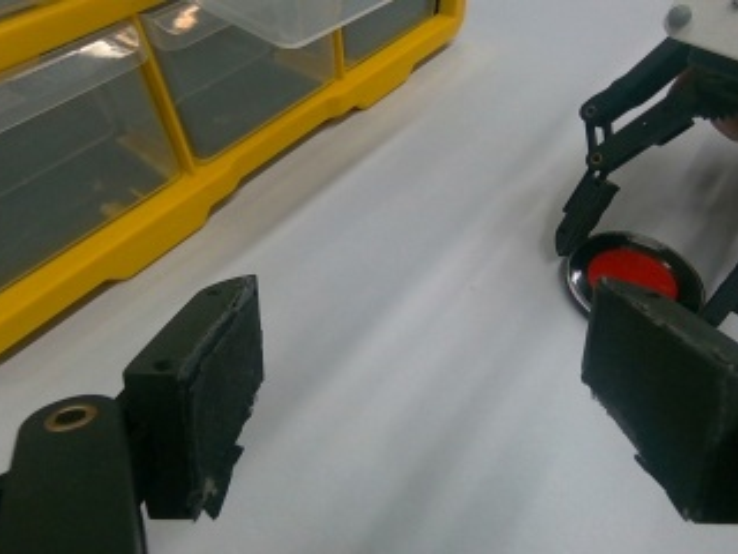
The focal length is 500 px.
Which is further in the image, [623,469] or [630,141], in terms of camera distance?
[630,141]

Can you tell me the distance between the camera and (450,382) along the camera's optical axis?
0.218 metres

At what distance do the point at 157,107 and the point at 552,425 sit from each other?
228 mm

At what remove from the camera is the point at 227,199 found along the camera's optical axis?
29.8 cm

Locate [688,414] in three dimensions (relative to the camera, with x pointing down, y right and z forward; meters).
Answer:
(0.020, 0.046, 0.071)

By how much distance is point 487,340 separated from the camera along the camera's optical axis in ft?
0.755

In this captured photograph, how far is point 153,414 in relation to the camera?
0.070m

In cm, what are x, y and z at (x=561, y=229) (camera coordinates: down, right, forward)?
(-2.4, 9.6, 24.8)

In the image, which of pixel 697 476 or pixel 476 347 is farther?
pixel 476 347

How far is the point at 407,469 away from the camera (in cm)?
19.5

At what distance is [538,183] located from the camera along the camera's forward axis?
29.6 cm

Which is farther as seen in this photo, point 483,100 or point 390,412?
point 483,100

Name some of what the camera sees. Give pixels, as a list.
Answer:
- compact (633, 268)

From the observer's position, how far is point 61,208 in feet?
0.751

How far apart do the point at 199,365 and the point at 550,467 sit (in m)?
0.165

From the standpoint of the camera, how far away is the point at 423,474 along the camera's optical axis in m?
0.193

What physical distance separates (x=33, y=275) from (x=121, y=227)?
4.4 centimetres

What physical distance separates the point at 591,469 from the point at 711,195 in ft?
0.628
